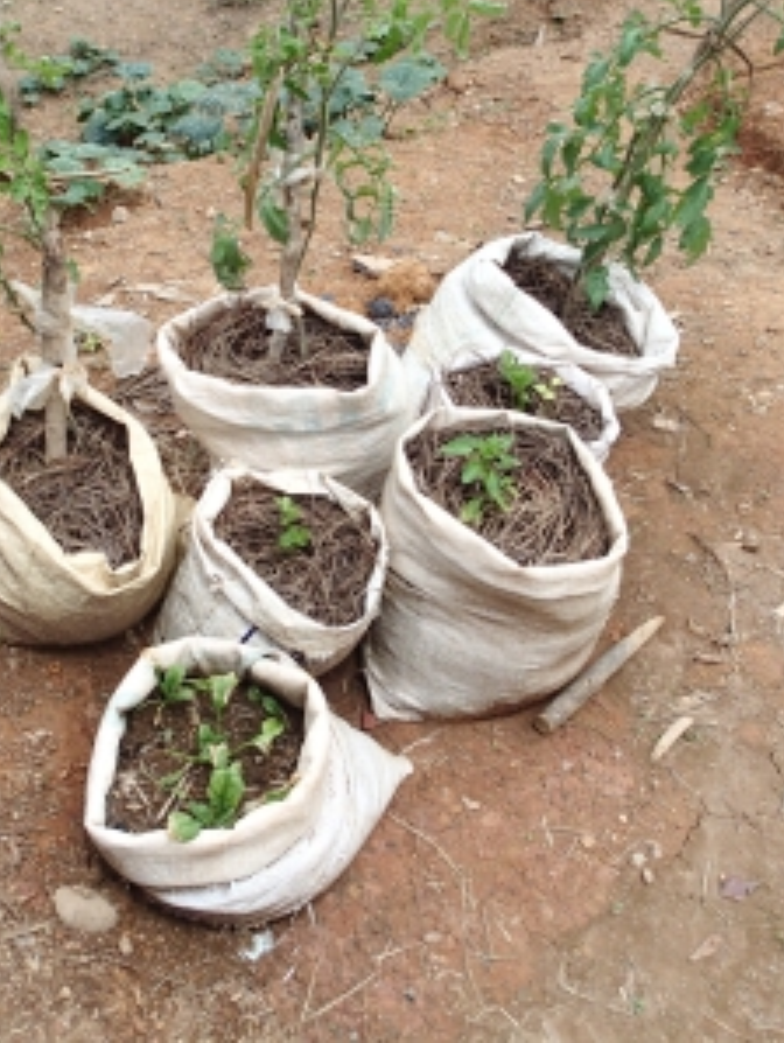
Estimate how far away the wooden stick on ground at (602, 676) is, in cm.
208.6
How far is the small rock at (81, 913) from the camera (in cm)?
170.2
